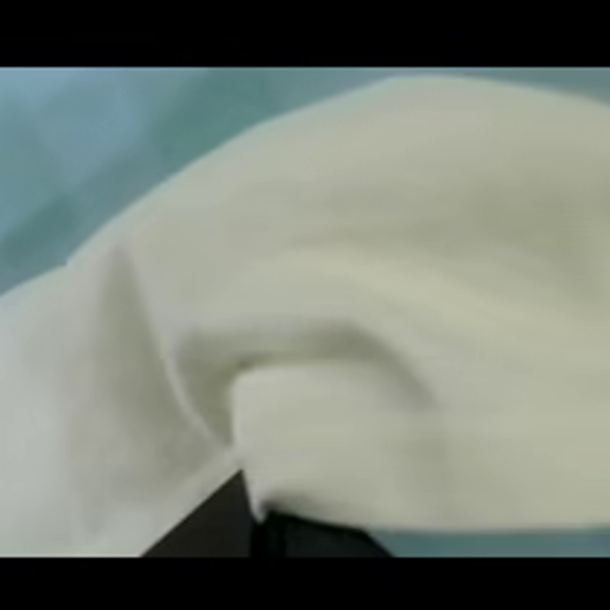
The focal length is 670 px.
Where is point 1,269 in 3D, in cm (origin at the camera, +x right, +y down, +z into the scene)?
(-11.0, -1.3, 23.8)

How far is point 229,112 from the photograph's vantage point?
0.176 metres

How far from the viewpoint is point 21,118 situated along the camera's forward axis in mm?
212

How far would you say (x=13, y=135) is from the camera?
215 mm

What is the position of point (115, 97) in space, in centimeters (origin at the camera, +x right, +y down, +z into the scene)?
(-5.4, -5.9, 19.1)

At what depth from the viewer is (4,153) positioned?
219 mm

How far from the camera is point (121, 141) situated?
195 millimetres

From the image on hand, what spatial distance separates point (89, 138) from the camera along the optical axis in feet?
0.656

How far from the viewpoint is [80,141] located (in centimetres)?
20.2

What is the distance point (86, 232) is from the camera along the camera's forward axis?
0.702ft

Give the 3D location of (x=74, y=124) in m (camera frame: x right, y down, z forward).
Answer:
(-0.069, -0.054, 0.201)

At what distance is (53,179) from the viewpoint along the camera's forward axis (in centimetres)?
21.3
